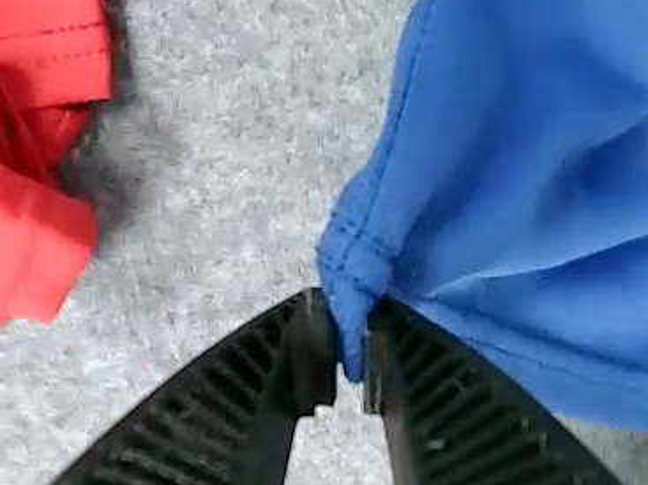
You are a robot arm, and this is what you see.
Can you measure pixel (482, 387) to pixel (348, 286), in centimetres? Leave out the unit.
3.5
If you measured from the camera, would pixel (293, 104) or pixel (352, 290) be closer?
pixel (352, 290)
Can you tell me which is farther away, pixel (348, 286) or pixel (34, 293)?
pixel (34, 293)
